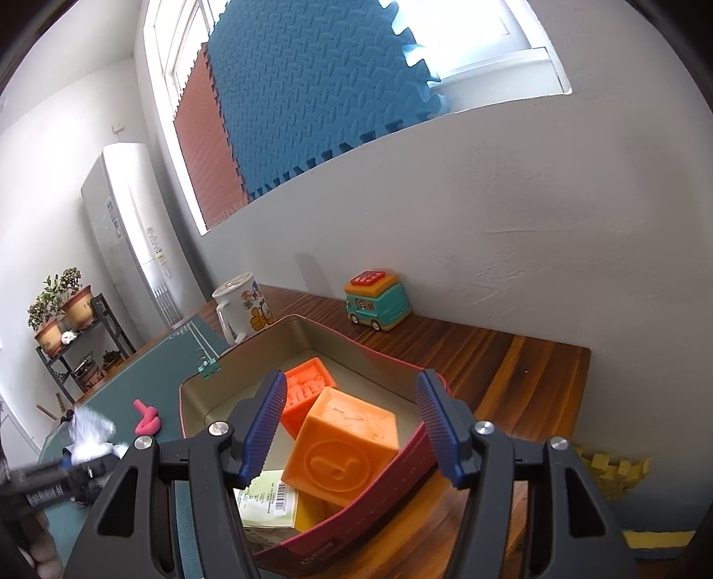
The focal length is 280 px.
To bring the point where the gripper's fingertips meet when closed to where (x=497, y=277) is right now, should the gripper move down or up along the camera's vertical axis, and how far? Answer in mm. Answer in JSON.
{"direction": "up", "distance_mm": 61}

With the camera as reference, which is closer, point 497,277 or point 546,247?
point 546,247

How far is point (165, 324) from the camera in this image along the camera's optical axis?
1.213 metres

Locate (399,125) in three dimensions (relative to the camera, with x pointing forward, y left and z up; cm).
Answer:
(26.2, -5.7, 20.3)

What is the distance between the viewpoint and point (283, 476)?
0.435 ft

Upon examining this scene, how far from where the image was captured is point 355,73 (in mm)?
247

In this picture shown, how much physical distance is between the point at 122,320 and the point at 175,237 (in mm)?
715

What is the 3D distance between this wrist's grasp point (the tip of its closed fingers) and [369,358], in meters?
0.111

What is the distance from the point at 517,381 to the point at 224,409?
1.043 feet

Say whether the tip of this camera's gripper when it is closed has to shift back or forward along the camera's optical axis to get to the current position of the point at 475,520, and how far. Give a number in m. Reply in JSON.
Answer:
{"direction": "back", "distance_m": 0.088}

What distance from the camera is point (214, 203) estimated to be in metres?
0.838

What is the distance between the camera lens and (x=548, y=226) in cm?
17.1

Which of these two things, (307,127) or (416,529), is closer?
(416,529)

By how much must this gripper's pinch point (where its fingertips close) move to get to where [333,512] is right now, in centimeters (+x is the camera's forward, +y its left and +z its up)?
(2.1, 1.3, -11.0)

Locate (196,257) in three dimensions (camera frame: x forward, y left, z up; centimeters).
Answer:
(142.2, 90.5, 27.1)

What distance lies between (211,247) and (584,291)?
1239mm

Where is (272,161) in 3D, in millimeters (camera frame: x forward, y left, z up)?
(479, 156, 284)

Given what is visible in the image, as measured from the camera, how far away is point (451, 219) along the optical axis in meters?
0.241

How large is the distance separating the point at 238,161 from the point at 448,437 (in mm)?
712

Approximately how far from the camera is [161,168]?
46.18 inches

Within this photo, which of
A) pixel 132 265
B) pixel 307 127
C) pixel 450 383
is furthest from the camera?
pixel 132 265

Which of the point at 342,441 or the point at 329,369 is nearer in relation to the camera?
the point at 342,441

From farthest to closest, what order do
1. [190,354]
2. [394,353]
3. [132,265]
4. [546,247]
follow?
[132,265], [190,354], [394,353], [546,247]

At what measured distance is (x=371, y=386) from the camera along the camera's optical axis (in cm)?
26.3

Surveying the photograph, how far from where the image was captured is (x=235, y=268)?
0.927 metres

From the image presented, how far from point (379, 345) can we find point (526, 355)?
170mm

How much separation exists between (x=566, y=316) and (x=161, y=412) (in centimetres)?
53.9
